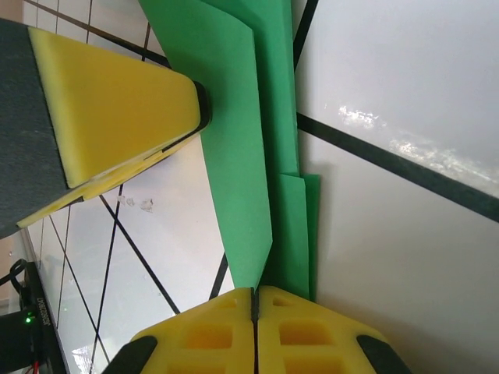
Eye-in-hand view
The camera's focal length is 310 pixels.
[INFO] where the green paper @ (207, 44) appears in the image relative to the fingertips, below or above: above
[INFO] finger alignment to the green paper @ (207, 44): left by 0.6 in, then up by 2.8 in
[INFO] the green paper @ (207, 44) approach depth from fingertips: 1.6 in
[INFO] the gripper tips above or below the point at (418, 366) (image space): above
